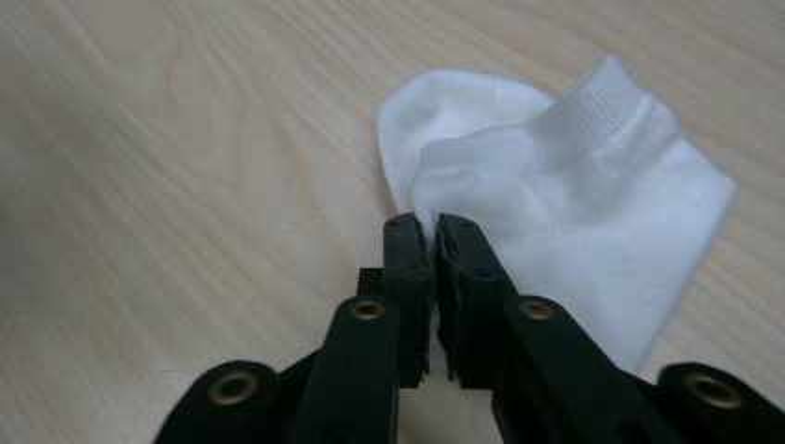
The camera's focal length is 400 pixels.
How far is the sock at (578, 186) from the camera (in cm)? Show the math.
Actual size: about 8.4 cm
Opposite edges: (417, 78), (697, 266)
Size in pixels = sqrt((697 - 417)^2 + (266 - 78)^2) = 337 px
Distance from the camera = focal length * actual size / size in pixels = 400 * 8.4 / 337 = 10.0 cm
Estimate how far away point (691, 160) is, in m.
0.10
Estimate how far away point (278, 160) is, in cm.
13.3
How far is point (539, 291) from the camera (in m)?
0.09
